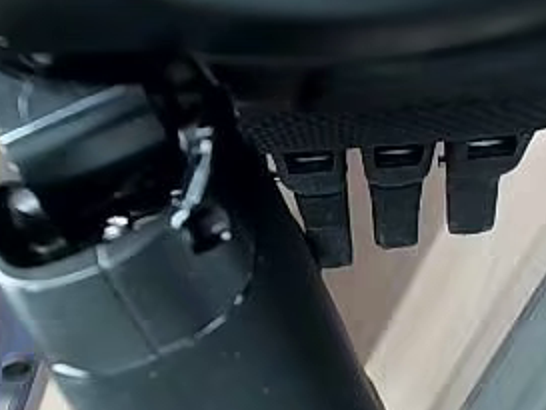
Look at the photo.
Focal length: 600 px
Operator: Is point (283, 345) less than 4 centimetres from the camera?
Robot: nope
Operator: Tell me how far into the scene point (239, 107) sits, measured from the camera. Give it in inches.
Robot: The camera is 2.9 inches from point (239, 107).
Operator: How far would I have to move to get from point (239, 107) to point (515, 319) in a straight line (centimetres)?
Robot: Around 63.9 centimetres, point to point.
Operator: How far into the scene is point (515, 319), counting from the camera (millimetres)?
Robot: Point (515, 319) sits about 637 millimetres away.
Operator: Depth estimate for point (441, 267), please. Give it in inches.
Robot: About 26.2 inches.
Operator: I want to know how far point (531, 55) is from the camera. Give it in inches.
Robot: Roughly 2.3 inches from the viewpoint.
